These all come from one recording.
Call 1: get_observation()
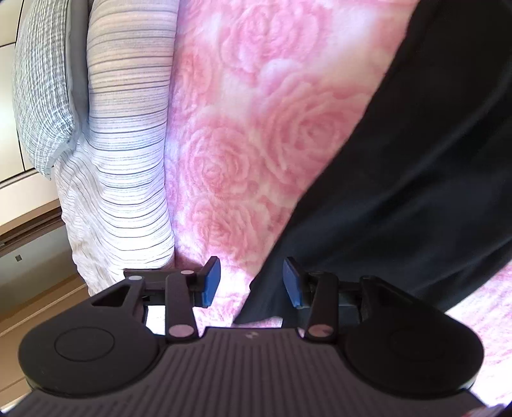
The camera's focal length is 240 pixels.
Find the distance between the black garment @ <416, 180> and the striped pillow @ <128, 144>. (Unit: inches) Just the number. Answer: 12.5
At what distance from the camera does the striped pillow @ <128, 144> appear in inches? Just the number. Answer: 10.4
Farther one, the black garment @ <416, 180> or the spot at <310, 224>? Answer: spot at <310, 224>
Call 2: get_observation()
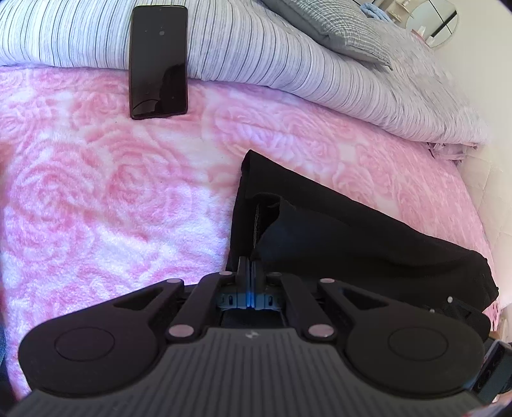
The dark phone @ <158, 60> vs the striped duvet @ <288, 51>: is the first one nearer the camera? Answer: yep
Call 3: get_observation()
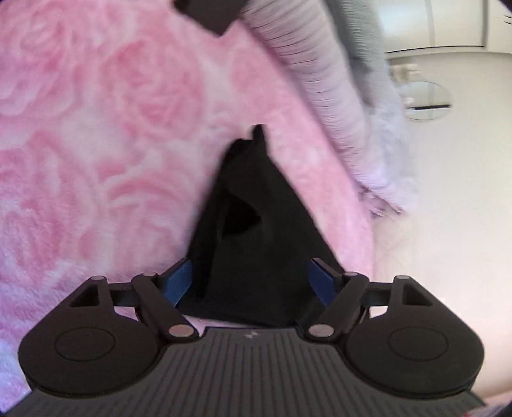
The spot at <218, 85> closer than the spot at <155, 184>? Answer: nope
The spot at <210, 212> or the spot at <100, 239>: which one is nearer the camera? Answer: spot at <100, 239>
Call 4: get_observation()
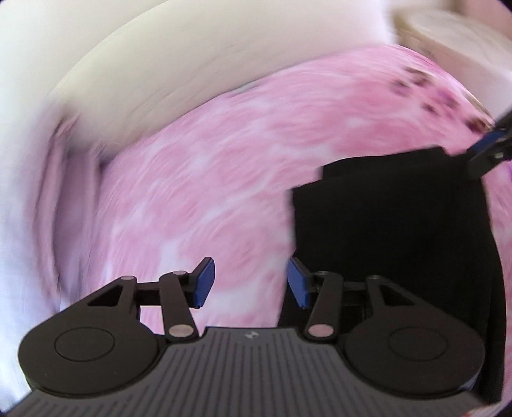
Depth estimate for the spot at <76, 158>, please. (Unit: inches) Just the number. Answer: 18.9
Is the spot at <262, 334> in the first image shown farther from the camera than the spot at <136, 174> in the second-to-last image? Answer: nope
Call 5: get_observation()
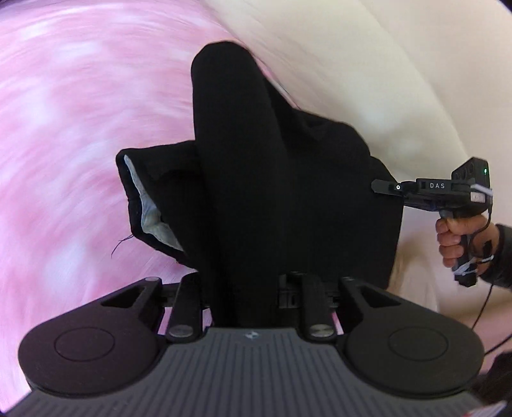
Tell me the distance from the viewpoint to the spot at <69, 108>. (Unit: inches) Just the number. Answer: 7.8
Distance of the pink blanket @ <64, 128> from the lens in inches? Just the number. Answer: 7.5
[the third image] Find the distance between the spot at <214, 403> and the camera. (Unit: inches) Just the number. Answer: 1.6
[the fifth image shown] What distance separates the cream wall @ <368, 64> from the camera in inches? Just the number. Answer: 12.6
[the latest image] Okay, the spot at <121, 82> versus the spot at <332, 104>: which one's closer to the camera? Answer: spot at <121, 82>
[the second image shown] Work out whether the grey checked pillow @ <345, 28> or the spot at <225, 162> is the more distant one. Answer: grey checked pillow @ <345, 28>
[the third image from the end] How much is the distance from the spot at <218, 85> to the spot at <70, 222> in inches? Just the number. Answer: 7.1
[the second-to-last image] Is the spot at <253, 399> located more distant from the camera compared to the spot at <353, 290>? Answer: nope
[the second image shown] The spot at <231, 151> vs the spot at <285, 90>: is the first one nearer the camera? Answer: yep
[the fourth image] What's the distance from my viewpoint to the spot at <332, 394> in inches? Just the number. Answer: 1.5
